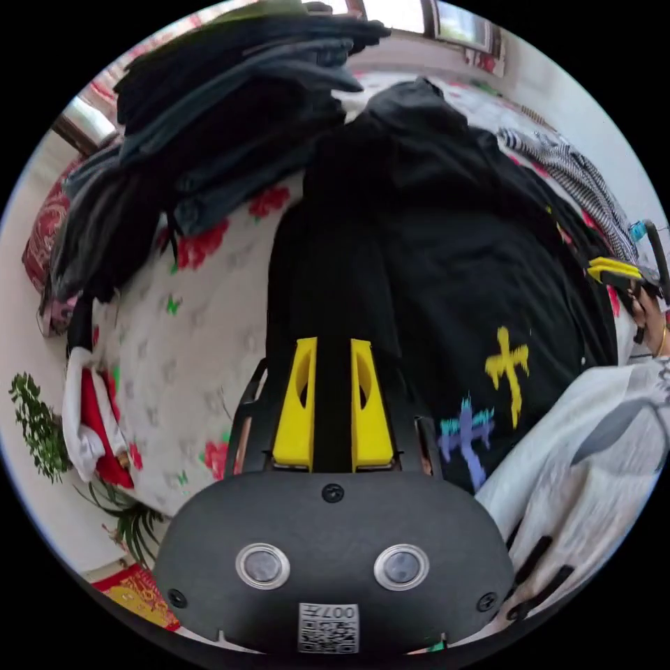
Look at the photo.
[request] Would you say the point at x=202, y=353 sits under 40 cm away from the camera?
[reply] Yes
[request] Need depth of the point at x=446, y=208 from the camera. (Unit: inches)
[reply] 9 in
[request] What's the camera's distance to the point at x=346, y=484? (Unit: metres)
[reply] 0.05 m
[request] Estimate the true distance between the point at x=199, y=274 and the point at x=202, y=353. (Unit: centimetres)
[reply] 16 cm
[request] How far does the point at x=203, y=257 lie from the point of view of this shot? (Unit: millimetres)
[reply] 328 mm
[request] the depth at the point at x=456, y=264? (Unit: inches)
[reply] 9 in
